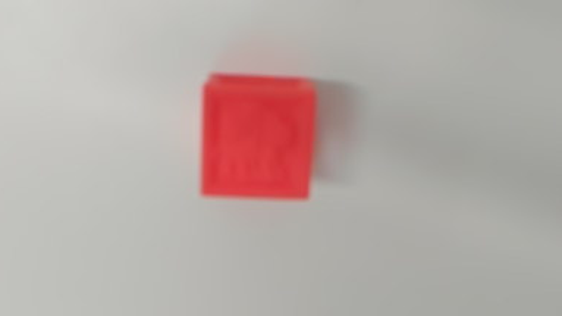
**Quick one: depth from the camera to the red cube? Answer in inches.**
approximately 14.1 inches

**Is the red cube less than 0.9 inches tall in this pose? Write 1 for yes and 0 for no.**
0

